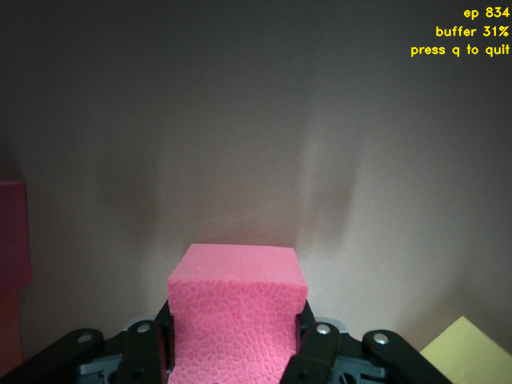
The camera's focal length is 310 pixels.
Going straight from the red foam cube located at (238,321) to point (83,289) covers 4.4 inches.
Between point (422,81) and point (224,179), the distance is 4.7 inches.
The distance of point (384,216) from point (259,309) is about 3.7 inches.
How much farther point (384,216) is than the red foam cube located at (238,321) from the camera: 1.9 inches.
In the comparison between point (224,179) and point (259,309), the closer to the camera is point (259,309).
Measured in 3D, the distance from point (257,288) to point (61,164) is 5.2 inches.
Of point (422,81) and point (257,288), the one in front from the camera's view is point (257,288).
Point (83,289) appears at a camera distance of 7.3 inches.
